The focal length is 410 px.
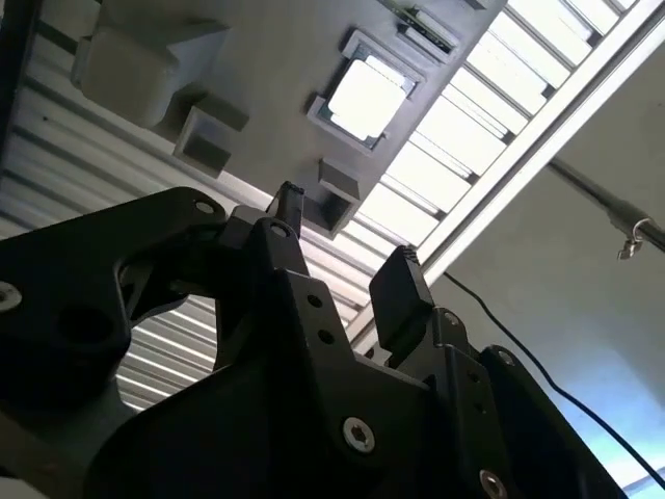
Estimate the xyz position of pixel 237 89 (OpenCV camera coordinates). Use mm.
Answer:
(-65, -110, 284)

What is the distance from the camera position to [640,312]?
152.1 cm

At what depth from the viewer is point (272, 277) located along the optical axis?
0.294ft

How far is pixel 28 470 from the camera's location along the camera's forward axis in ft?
0.186

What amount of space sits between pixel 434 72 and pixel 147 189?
0.774 ft

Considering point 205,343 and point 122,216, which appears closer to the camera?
point 122,216

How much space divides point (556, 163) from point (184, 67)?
578mm

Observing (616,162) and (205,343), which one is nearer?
(205,343)

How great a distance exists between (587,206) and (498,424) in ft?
4.699

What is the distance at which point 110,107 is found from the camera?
0.511ft

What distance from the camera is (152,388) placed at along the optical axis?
453mm

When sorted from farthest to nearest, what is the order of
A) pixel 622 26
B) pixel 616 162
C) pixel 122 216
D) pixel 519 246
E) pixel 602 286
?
1. pixel 602 286
2. pixel 519 246
3. pixel 616 162
4. pixel 622 26
5. pixel 122 216

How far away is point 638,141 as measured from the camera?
1.162m

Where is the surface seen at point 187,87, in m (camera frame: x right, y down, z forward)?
(-0.100, -0.112, 0.283)

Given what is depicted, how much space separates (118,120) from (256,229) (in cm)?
25.6

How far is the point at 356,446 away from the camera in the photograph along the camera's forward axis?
2.36 inches

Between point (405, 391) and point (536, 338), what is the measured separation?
5.633 ft

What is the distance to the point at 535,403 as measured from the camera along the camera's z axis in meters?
0.096

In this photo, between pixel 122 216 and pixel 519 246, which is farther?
pixel 519 246

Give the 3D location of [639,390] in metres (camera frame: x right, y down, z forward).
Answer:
(1.335, 0.613, 1.763)

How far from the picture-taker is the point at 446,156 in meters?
0.321

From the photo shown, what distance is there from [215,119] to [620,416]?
228.5 centimetres

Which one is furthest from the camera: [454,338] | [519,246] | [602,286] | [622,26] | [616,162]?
[602,286]
